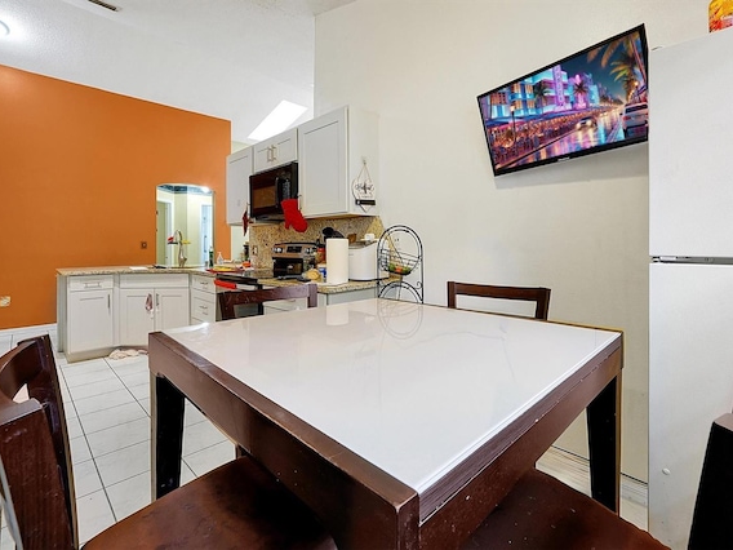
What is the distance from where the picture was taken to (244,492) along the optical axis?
0.85 metres

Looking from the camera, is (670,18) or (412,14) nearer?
(670,18)

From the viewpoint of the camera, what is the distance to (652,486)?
1.17 m

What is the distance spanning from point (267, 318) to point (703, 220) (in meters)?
1.41

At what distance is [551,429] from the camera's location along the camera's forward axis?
0.64 m

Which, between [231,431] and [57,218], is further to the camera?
[57,218]

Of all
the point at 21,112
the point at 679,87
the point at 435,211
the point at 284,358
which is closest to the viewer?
the point at 284,358

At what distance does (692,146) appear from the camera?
3.64 ft

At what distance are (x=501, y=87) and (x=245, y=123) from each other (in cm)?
540

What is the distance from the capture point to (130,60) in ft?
14.5

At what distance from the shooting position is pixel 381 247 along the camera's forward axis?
288cm

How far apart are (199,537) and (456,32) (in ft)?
8.86

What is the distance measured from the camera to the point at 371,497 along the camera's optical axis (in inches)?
15.4

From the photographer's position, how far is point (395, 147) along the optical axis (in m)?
2.75

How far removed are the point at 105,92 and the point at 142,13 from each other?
7.07ft

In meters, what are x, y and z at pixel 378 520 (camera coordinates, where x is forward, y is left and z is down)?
(0.39, -0.01, 0.25)

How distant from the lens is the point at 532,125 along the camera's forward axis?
1.94m

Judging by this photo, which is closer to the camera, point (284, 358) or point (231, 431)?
point (231, 431)

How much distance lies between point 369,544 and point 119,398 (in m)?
3.13

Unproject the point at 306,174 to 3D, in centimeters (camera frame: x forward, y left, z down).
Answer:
(314, 50, -83)

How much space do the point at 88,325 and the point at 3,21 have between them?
118 inches

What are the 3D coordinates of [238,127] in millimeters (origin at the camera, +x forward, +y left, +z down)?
(6577, 2221, -2564)

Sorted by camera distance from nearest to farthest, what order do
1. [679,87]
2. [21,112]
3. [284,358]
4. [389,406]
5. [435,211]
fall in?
1. [389,406]
2. [284,358]
3. [679,87]
4. [435,211]
5. [21,112]
